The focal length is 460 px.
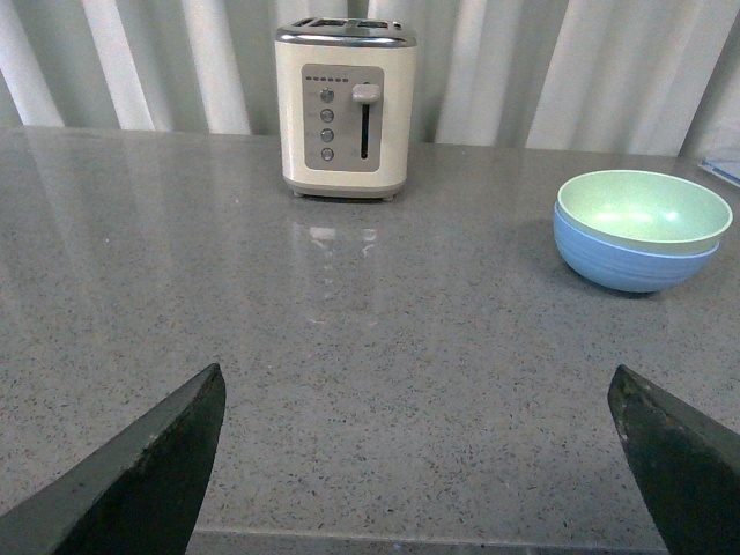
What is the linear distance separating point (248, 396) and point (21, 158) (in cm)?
64.4

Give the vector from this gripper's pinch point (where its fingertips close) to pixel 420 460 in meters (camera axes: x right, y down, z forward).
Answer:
(0.019, 0.076, 0.152)

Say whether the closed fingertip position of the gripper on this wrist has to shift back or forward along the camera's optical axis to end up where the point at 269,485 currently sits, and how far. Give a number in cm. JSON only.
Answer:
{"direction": "forward", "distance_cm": 13.7}

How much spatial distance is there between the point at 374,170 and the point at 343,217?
0.063 meters

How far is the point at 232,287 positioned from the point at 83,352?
0.399 ft

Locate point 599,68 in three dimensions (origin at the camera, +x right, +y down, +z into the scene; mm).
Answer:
(368, -345, 731)

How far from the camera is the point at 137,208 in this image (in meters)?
0.537

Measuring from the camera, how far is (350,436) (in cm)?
26.7

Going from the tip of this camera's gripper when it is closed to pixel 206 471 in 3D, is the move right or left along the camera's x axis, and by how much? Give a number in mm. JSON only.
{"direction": "left", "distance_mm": 41}

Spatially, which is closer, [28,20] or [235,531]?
[235,531]

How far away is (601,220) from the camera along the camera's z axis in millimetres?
461

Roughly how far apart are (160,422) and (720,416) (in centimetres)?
33.8

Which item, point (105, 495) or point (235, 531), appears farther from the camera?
point (235, 531)

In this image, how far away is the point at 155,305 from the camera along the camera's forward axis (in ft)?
1.220

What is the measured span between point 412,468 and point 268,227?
0.328 metres

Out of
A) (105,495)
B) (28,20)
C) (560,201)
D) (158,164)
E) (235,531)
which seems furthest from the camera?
(28,20)

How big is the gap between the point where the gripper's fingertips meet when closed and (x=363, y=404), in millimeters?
195

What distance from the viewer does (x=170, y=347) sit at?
329mm

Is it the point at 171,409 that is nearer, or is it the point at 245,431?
the point at 171,409

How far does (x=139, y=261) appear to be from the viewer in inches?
17.04

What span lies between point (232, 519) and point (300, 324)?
159 mm

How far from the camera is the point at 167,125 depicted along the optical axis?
809 mm

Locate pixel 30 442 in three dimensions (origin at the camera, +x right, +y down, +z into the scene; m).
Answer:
(-0.191, 0.089, 0.257)

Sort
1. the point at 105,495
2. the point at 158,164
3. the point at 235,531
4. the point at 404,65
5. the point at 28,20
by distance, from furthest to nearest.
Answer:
1. the point at 28,20
2. the point at 158,164
3. the point at 404,65
4. the point at 235,531
5. the point at 105,495

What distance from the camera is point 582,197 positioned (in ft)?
1.459

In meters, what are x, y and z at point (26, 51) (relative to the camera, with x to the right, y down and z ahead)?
(-0.554, -0.376, 0.739)

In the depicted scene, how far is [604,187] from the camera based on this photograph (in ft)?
1.481
